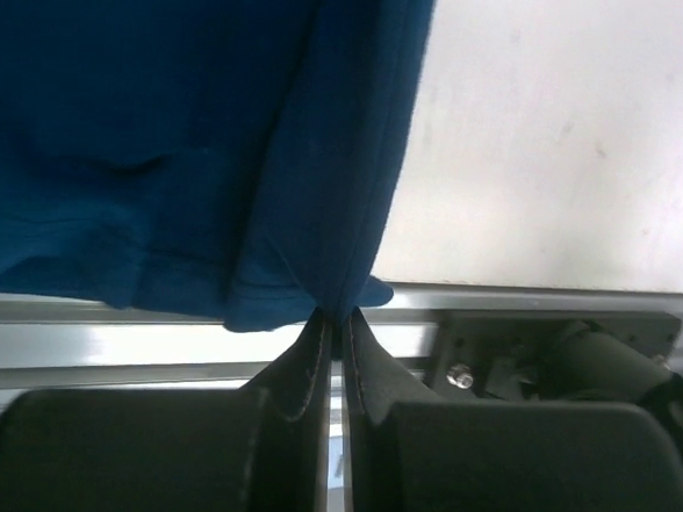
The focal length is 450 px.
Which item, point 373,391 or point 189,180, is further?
point 189,180

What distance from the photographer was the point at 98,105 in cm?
14.4

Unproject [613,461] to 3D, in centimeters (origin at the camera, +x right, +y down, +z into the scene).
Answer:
(1.9, 1.4, 3.0)

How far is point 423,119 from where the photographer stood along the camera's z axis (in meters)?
0.203

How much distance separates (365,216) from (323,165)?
1.23 inches

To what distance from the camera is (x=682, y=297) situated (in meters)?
0.323

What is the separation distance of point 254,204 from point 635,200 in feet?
0.758

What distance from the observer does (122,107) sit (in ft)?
0.484

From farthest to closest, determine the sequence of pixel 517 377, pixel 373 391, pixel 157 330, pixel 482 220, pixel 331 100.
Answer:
1. pixel 517 377
2. pixel 482 220
3. pixel 157 330
4. pixel 331 100
5. pixel 373 391

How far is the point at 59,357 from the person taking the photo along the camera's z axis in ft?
0.590

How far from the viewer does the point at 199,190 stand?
0.174 m

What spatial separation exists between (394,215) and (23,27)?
151mm

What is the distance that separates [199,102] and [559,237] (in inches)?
8.11

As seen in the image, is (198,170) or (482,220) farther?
(482,220)

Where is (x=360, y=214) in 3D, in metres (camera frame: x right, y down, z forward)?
(0.006, -0.012, 0.132)

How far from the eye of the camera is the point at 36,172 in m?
0.137

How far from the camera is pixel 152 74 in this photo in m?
0.149
